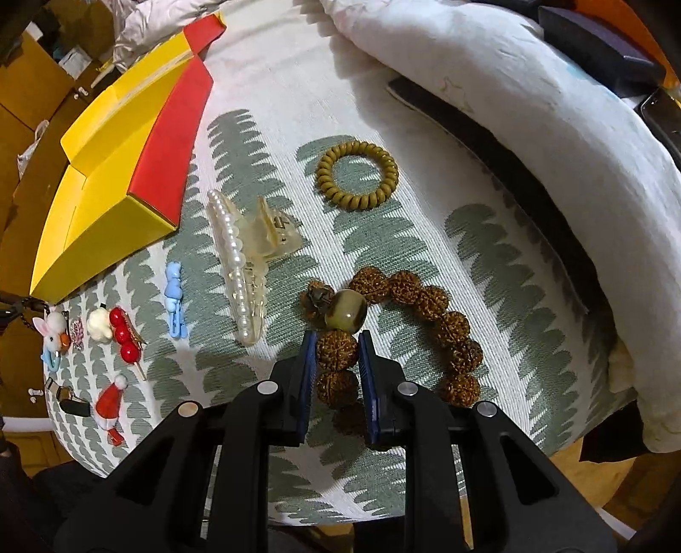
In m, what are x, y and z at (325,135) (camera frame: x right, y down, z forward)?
(-0.008, -0.109, 0.190)

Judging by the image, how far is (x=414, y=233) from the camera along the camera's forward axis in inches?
6.24

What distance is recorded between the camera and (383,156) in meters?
0.171

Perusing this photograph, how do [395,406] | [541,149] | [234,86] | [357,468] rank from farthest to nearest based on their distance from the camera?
[234,86] → [357,468] → [541,149] → [395,406]

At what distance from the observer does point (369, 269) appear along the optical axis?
0.145 metres

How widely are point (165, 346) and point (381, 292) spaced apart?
0.168 meters

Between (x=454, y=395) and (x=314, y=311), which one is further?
(x=314, y=311)

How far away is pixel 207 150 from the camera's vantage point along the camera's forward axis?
0.668 ft

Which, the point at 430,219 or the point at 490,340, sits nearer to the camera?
the point at 490,340

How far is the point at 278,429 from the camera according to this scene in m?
0.064

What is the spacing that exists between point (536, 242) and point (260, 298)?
191 millimetres

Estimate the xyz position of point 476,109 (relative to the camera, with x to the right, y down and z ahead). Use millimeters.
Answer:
(89, -104, 125)

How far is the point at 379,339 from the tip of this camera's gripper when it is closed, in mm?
27

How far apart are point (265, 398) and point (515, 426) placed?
76mm

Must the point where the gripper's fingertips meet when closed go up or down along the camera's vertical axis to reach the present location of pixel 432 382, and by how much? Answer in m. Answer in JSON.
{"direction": "down", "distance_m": 0.024}

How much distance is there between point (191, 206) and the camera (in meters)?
0.186

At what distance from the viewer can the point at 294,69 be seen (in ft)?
0.745

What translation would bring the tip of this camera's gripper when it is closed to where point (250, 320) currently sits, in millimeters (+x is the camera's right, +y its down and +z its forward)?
(-48, -11, 9)

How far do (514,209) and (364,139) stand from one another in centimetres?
12.6

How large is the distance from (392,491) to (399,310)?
12.0 centimetres

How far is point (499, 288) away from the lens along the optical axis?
141 mm

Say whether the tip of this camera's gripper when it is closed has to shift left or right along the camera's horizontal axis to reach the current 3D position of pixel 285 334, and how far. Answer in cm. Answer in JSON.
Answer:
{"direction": "left", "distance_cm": 3.1}

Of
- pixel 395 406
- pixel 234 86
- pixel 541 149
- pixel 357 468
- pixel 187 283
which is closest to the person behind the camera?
pixel 395 406

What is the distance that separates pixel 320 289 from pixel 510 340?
0.117m

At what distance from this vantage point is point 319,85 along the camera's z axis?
0.213m

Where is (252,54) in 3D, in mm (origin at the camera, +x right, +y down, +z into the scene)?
(-117, -307, 260)
